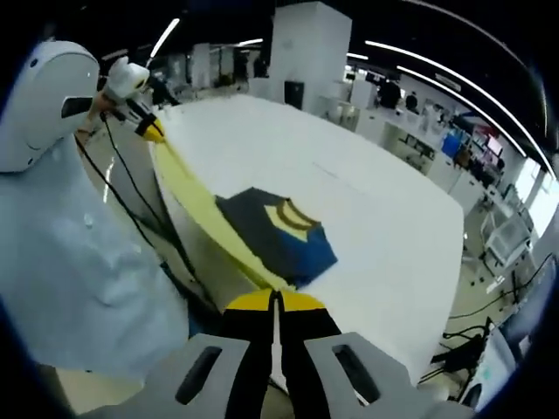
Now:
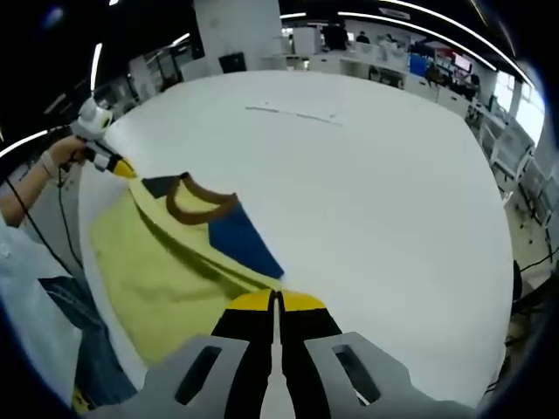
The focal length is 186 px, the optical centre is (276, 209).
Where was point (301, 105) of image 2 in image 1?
[350, 176]
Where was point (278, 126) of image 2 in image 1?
[334, 190]
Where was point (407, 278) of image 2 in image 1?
[378, 287]
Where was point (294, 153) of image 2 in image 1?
[342, 213]
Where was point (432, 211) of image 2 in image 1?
[401, 264]
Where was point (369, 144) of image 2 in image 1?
[381, 219]
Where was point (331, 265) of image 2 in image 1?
[349, 271]
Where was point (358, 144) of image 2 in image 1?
[375, 218]
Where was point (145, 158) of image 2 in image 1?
[236, 171]
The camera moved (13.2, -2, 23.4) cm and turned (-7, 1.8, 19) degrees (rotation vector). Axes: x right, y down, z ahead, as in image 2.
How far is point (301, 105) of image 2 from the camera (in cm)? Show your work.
Match in image 1: (350, 176)
Lens distortion: too large to triangulate
Estimated depth ≈ 43.9 cm
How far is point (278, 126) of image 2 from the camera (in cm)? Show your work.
Match in image 1: (334, 190)
Lens distortion: too large to triangulate
Estimated depth ≈ 36.6 cm
